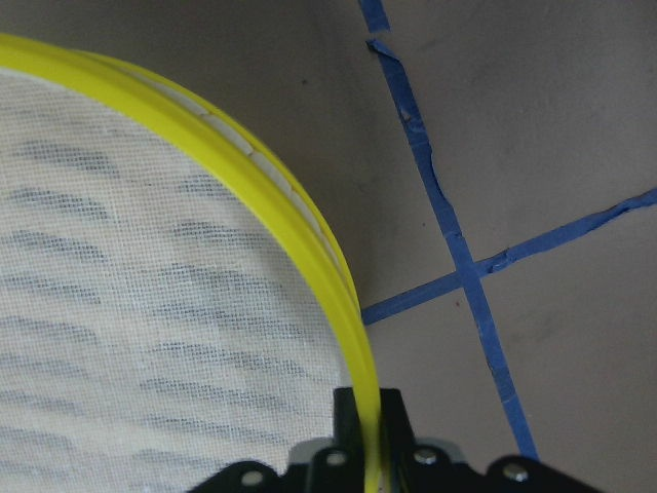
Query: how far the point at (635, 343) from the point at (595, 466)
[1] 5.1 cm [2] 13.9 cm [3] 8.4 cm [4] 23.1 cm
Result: 3
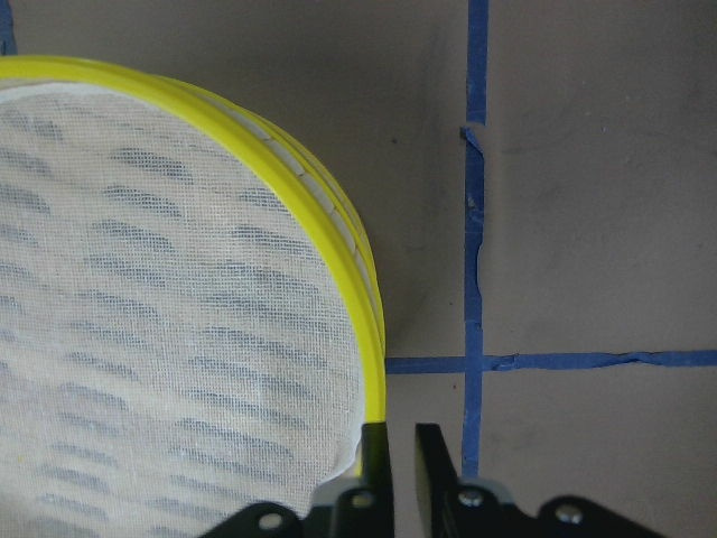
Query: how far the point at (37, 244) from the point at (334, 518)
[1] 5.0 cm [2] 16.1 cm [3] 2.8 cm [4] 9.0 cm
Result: 2
